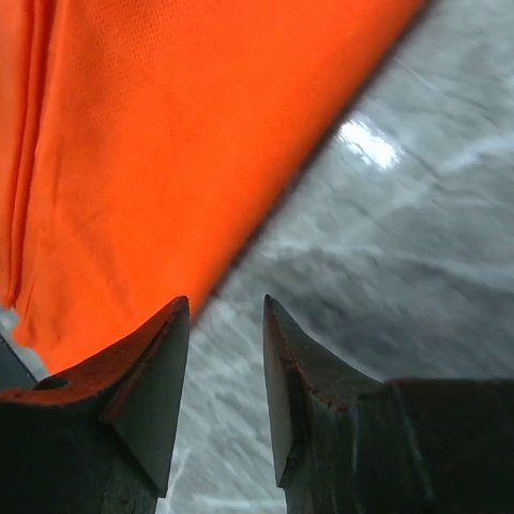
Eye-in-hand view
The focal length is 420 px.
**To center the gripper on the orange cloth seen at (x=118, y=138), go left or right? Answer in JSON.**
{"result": "left"}

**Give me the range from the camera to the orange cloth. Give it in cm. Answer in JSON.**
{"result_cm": 16.8}

